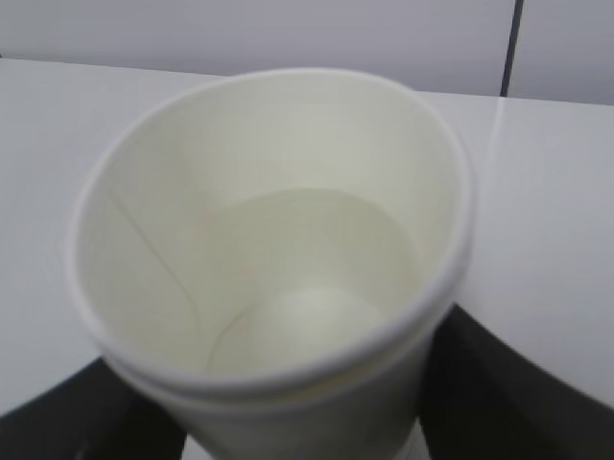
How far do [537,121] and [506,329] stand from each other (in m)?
0.13

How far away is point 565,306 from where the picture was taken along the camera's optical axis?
0.16 metres

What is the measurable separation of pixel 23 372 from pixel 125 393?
11.3cm

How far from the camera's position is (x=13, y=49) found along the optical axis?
0.40 metres

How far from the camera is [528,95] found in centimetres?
27.5

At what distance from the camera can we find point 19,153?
27.3 cm

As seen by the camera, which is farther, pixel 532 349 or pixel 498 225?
pixel 498 225

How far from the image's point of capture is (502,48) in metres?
0.26

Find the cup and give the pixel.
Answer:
(145, 241)

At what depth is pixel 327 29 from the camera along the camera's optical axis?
292mm

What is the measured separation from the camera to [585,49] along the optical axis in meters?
0.25

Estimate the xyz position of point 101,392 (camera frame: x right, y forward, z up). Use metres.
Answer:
(-0.033, 0.074, -0.028)

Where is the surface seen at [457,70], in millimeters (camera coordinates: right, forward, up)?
(88, 280, 84)

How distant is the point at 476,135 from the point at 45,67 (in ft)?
1.06

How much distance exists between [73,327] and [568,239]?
0.19 meters

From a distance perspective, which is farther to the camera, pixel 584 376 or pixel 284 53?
pixel 284 53

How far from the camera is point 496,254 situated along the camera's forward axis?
0.18m

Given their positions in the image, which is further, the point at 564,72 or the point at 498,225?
the point at 564,72
